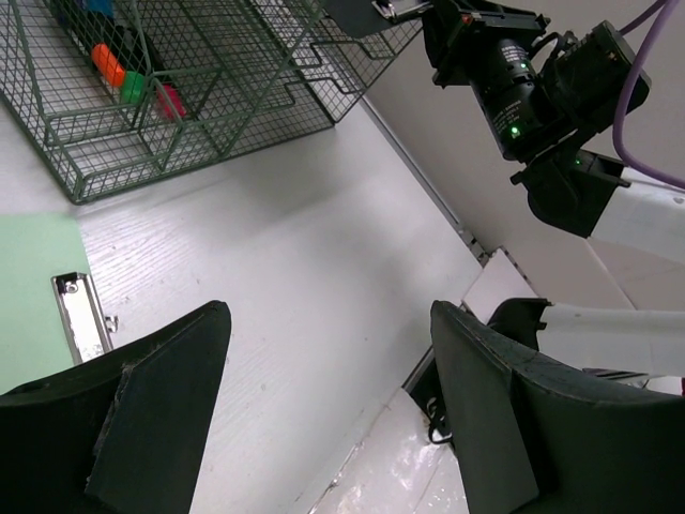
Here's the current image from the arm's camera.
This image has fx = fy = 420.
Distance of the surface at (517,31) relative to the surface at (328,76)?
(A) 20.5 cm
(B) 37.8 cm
(B)
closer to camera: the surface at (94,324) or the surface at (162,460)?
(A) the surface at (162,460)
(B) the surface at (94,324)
(A)
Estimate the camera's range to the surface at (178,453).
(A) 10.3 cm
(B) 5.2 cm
(A)
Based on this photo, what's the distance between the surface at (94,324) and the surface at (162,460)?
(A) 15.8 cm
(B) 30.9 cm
(B)
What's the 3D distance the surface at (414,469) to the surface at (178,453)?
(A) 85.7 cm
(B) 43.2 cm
(B)
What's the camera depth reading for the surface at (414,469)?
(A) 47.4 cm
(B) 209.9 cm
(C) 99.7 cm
(A)
